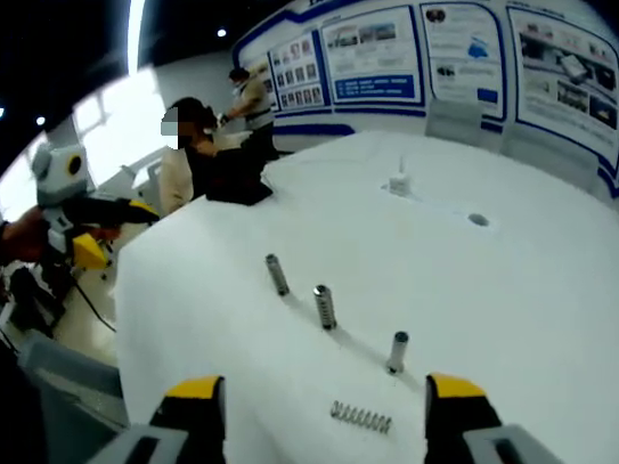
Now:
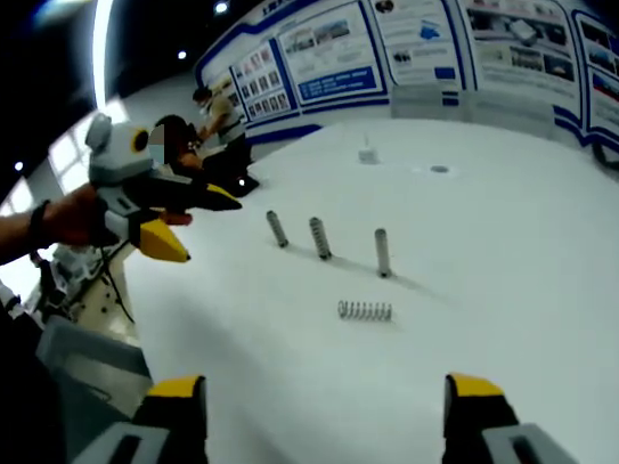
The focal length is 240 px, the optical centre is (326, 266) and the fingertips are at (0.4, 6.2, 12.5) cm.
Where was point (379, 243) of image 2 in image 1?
[397, 343]
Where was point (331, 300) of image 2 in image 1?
[325, 391]
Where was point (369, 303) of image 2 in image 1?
[368, 412]
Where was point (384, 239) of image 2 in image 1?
[404, 342]
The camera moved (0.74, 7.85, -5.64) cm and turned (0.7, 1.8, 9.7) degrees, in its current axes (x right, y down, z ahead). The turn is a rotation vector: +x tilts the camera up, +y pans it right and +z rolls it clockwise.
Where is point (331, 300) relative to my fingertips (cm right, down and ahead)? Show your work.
In image 1: (325, 391)
Lens distortion: too large to triangulate
Depth ~ 25.4 cm
Right of the camera = (x - centre x) * depth / focal length = (331 - 326) * 25.4 / 240 = 0.5 cm
Down from the camera = (y - centre y) * depth / focal length = (300 - 266) * 25.4 / 240 = 3.6 cm
Offset = (right, down, depth) - fingertips = (0.5, 3.6, 25.4) - (0.4, 6.2, 12.5) = (0.1, -2.6, 12.9) cm
Would the fingertips close on that exact spot? no
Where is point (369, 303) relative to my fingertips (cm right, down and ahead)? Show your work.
In image 1: (368, 412)
Lens distortion: too large to triangulate
Depth ~ 22.7 cm
Right of the camera ~ 4.2 cm
Down from the camera ~ 3.6 cm
Offset = (right, down, depth) - fingertips = (4.2, 3.6, 22.7) - (0.4, 6.2, 12.5) = (3.8, -2.6, 10.2) cm
Would the fingertips close on that exact spot? no
